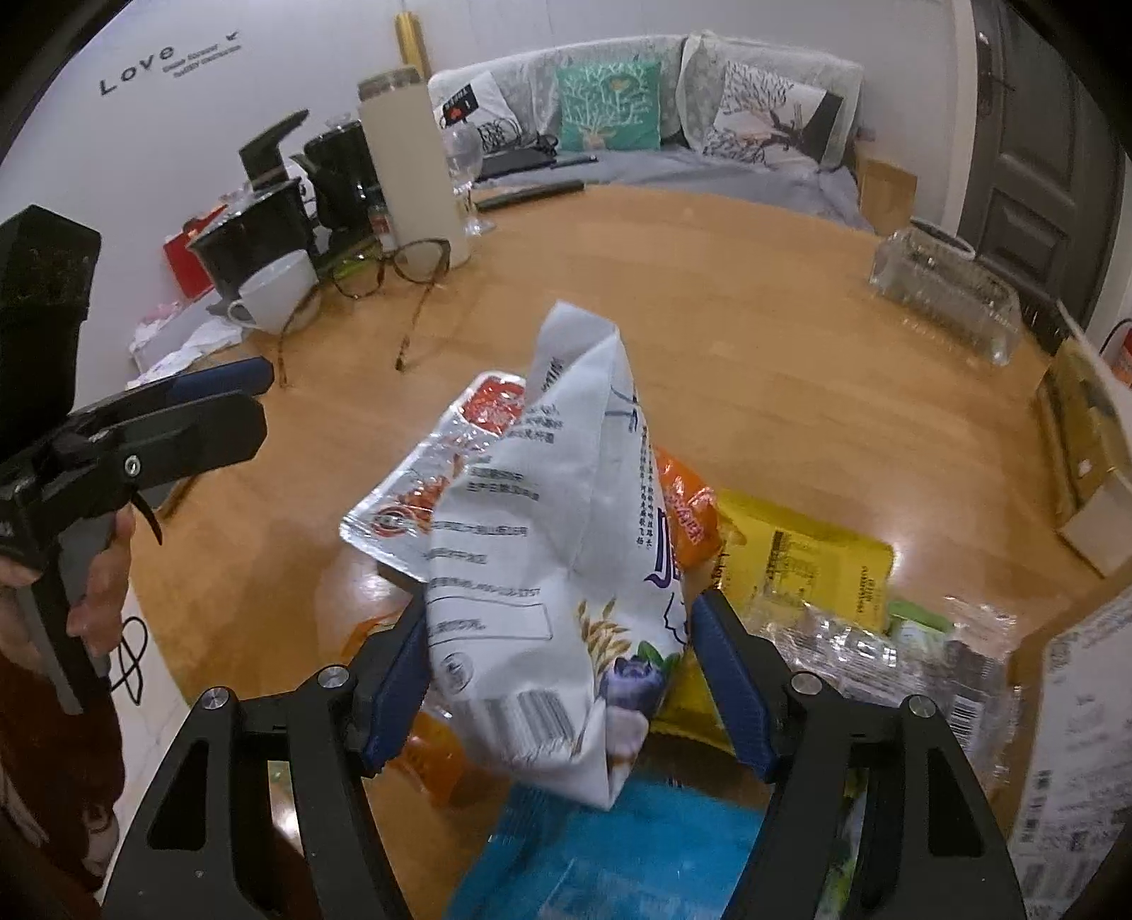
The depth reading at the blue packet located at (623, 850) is 3.0 inches.
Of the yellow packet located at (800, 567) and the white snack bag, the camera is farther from the yellow packet.
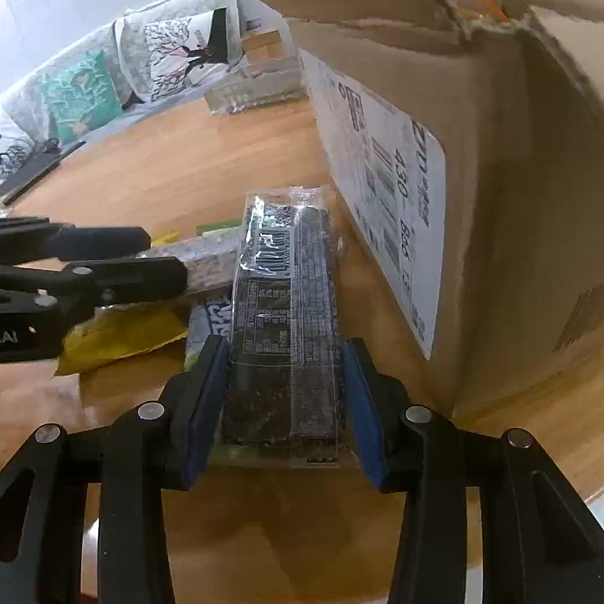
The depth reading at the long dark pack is 5.5 inches.
